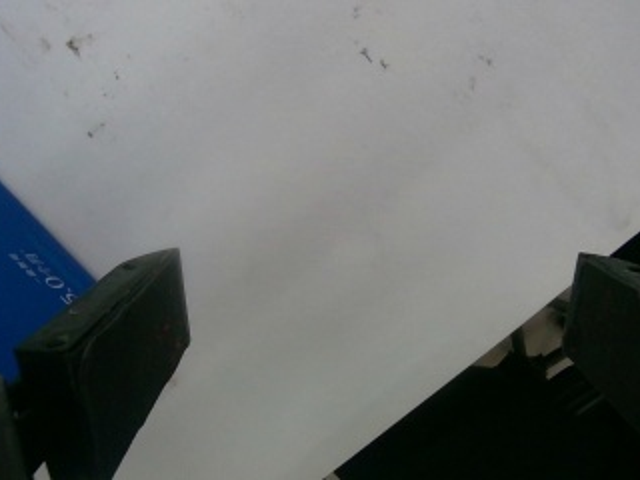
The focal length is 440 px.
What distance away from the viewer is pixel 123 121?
8.57 inches

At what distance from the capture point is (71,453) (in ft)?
0.211

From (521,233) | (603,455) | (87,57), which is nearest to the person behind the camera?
(87,57)

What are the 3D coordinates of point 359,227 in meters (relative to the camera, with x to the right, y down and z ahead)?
(0.021, -0.007, 0.230)

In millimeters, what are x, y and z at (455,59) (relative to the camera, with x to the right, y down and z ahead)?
(69, -92, 220)

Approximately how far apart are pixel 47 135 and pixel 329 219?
0.480 ft

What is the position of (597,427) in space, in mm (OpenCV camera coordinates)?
(288, 194, 439)

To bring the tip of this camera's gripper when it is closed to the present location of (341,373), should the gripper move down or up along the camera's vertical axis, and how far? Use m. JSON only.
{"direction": "down", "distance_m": 0.066}

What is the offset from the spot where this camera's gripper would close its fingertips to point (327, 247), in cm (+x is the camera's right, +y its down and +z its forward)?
(-0.9, -0.4, 11.7)

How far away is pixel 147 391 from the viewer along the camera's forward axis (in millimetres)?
81

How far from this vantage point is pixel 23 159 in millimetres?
218

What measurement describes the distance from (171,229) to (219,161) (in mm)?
43

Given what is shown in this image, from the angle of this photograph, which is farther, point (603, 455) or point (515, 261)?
point (603, 455)

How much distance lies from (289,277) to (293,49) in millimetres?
116

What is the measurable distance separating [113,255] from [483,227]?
19.6 cm

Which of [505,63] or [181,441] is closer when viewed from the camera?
[505,63]

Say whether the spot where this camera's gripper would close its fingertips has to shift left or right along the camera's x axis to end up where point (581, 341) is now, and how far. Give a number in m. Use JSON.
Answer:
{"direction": "right", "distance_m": 0.043}

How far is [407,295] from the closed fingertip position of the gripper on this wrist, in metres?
0.130

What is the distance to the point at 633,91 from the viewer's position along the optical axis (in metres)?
0.226

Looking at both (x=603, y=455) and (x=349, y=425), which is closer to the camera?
(x=349, y=425)

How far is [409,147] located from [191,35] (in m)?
0.122

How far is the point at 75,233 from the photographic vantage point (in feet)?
0.733

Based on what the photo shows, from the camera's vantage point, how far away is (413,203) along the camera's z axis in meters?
0.229

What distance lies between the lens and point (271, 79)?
0.715 feet

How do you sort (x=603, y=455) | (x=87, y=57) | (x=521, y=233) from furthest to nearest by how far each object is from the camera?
(x=603, y=455), (x=521, y=233), (x=87, y=57)

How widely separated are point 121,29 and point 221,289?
0.138 m

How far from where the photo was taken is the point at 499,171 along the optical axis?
0.751 feet
